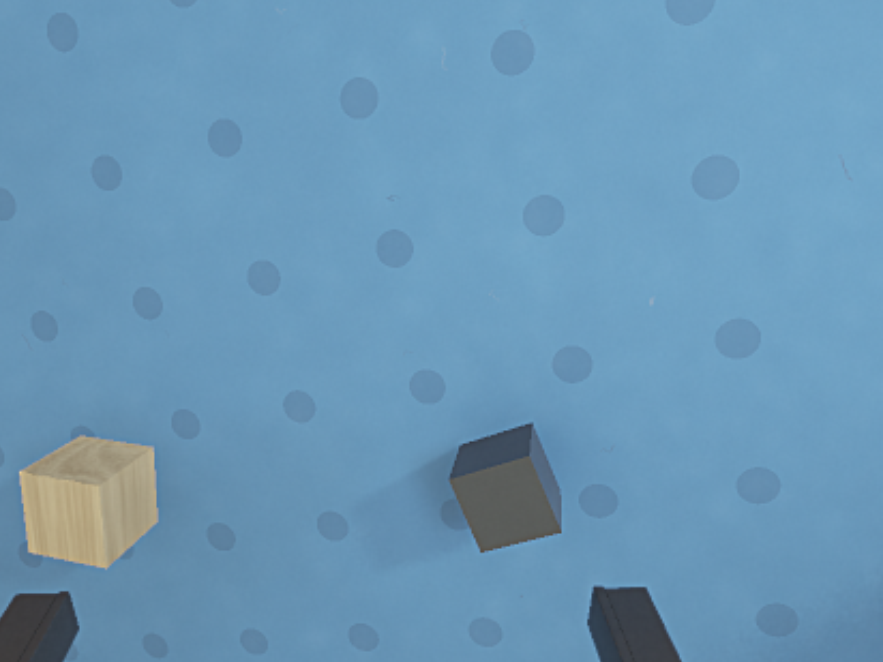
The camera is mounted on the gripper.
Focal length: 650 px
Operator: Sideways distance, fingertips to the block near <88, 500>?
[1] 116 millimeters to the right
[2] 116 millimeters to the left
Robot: [2]
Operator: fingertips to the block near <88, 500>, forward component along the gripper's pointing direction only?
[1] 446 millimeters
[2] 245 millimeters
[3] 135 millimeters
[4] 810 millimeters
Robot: [3]
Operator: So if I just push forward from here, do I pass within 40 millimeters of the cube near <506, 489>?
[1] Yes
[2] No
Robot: [2]
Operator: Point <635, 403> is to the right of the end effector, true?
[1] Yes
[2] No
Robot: [1]
